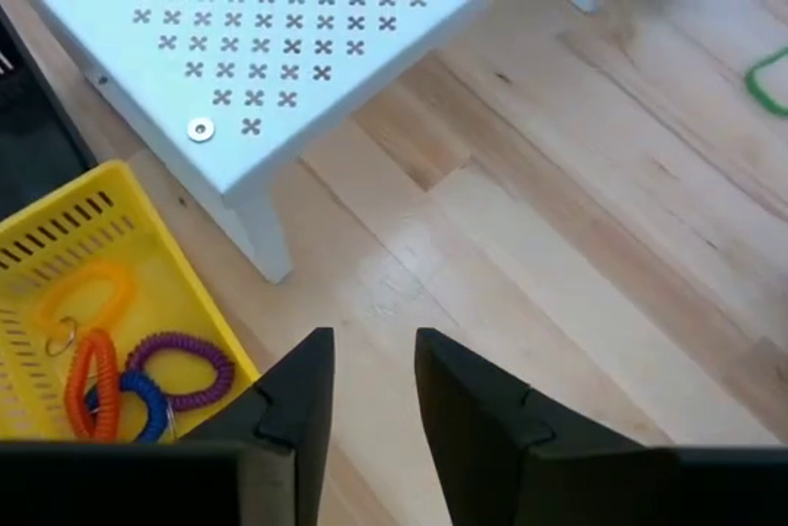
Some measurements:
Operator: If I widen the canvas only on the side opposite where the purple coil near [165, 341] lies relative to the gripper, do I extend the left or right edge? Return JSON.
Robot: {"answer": "right"}
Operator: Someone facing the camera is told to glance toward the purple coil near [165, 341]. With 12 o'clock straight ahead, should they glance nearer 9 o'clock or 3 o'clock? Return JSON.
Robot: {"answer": "3 o'clock"}
